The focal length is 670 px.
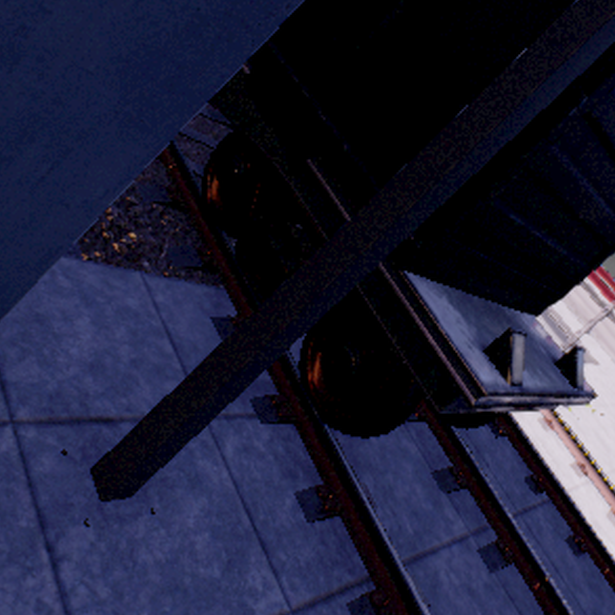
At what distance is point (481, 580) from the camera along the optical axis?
222 inches

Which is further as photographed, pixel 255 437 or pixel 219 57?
pixel 255 437

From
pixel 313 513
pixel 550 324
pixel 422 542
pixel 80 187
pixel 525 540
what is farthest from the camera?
pixel 550 324

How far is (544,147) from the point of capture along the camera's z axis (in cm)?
396

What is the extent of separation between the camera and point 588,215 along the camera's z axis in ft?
17.2

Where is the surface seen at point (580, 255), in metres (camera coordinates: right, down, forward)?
(2.58, -0.49, 5.99)

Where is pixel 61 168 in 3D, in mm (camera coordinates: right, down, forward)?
(-891, -540, 2659)

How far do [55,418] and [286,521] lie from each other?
5.03 feet

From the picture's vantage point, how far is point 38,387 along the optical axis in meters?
3.87

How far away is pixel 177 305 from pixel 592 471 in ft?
23.0

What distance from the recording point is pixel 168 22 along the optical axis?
231 centimetres

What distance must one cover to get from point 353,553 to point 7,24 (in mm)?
3803

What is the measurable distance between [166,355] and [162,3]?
9.38 feet

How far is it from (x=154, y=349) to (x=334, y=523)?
5.45ft

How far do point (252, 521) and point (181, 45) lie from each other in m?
2.87

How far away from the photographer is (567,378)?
5745 mm

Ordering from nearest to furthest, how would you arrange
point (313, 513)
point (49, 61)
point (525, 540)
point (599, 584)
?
point (49, 61) < point (313, 513) < point (525, 540) < point (599, 584)

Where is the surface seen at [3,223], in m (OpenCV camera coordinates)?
(-1.12, -0.35, 2.76)

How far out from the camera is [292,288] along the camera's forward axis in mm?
3146

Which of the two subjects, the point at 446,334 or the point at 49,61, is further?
the point at 446,334

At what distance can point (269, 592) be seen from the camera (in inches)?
159

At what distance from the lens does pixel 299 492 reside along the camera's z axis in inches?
187

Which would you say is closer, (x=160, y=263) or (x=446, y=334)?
(x=446, y=334)
